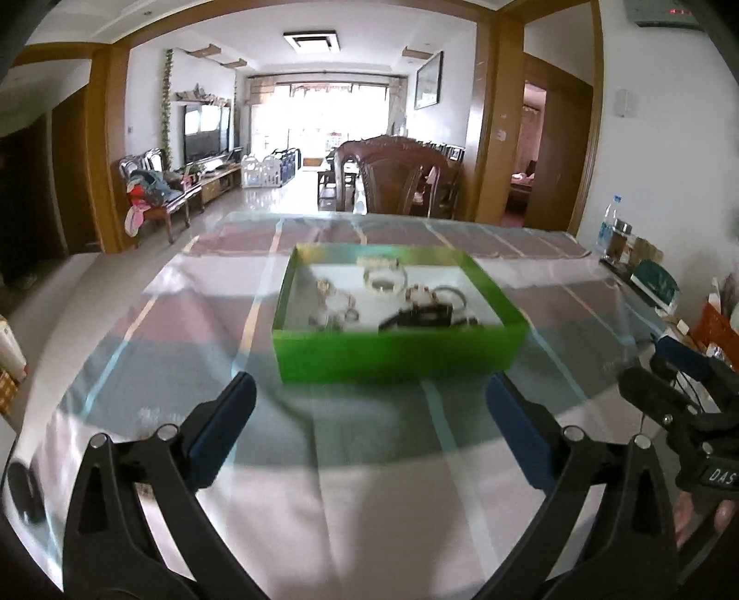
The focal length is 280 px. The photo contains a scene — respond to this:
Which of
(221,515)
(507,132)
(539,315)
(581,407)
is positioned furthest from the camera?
(507,132)

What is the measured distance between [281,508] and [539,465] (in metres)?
0.203

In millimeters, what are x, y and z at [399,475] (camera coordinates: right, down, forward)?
(25, 158, 208)

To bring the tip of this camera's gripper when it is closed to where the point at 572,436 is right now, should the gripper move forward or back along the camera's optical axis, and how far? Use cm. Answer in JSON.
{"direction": "back", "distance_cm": 7.0}

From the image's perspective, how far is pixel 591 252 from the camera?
72.2cm

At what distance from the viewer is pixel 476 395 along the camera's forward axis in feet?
0.945

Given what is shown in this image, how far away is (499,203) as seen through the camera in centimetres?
219.0

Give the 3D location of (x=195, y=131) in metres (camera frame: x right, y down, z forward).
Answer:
(-2.686, -2.480, 3.237)

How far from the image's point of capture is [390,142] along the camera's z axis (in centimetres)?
99.4

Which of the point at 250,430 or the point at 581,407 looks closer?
the point at 250,430

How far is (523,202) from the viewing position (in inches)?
134.39

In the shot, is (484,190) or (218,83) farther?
(218,83)

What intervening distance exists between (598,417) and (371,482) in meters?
0.292

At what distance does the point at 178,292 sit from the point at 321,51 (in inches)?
199.03

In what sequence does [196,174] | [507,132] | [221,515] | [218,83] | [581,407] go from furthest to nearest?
1. [218,83]
2. [196,174]
3. [507,132]
4. [581,407]
5. [221,515]

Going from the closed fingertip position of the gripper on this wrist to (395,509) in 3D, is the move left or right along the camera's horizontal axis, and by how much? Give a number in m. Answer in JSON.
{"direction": "right", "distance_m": 0.020}

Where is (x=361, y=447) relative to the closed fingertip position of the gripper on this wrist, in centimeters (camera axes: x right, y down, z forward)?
(-0.7, 10.5, 9.9)

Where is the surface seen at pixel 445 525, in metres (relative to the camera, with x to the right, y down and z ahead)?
(0.061, 0.188, 0.166)

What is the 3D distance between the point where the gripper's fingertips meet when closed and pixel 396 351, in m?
0.144

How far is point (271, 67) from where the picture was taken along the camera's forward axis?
13.428ft

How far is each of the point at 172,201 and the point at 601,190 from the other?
345.8 cm

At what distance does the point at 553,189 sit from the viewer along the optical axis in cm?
261.6

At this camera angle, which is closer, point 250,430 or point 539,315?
point 250,430

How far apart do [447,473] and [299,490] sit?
0.129 m

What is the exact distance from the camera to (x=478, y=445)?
23.4 centimetres

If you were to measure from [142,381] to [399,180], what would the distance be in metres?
1.043

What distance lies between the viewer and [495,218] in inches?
88.92
